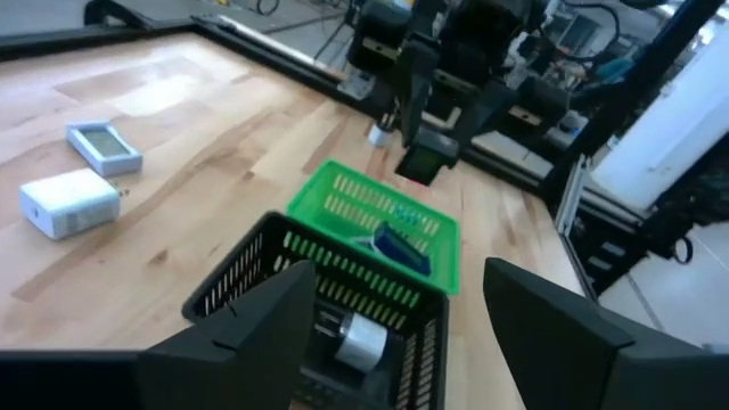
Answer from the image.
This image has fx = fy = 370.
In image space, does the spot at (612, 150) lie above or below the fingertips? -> The spot at (612, 150) appears above the fingertips in the shot.
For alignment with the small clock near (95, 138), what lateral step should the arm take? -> Seen from the wrist camera, the small clock near (95, 138) is offset from the fingertips by 255 mm left.
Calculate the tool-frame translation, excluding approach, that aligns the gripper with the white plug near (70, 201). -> To line the gripper up with the white plug near (70, 201) in its own frame, it should move 212 mm left and 24 mm down.
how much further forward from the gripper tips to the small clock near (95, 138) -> Measured along the approach axis, the fingertips are short of the small clock near (95, 138) by 231 mm.
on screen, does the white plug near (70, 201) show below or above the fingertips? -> In the photo, the white plug near (70, 201) is above the fingertips.
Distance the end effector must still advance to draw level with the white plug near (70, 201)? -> Ignoring sideways offset, the white plug near (70, 201) is ahead of the fingertips along the approach axis by 136 mm.
